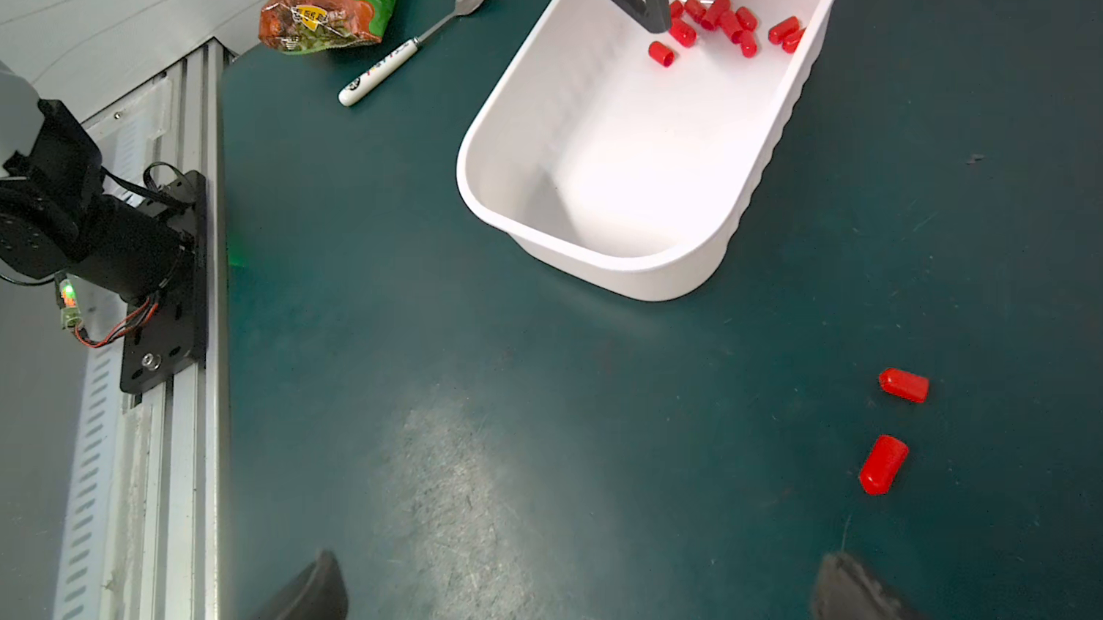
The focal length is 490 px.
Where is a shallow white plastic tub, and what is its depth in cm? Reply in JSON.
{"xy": [615, 151], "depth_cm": 35.0}
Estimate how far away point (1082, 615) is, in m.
0.192
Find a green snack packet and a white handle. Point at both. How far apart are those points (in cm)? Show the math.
Green snack packet: pixel (332, 5), depth ≈ 46.8 cm
White handle: pixel (366, 81), depth ≈ 45.8 cm
Difference across the image ≈ 8.1 cm
Depth difference = 46.8 − 45.8 = 1.0 cm
Total distance = √(difference across the image² + depth difference²) = √(8.1² + 1.0²) = 8.2 cm
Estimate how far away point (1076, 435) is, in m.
0.215
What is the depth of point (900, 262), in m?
0.266
